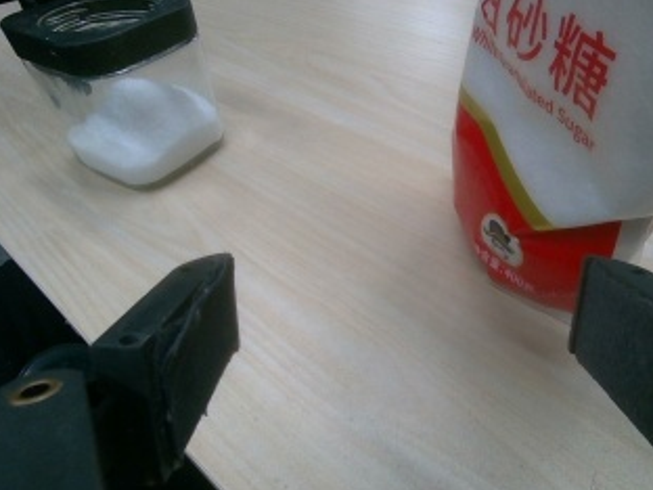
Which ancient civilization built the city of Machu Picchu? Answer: The Inca
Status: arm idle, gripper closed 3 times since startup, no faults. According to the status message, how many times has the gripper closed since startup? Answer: The gripper has closed 3 times since startup.
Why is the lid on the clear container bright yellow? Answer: It isn't yellow; it's black.
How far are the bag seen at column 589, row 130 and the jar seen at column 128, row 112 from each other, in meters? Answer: 0.212
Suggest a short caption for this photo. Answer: Gripper facing sugar on a table
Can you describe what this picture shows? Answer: Between two dark gripper fingers, a light wood-grain table holds a clear container of white granules with a black lid and a red and white package of sugar.
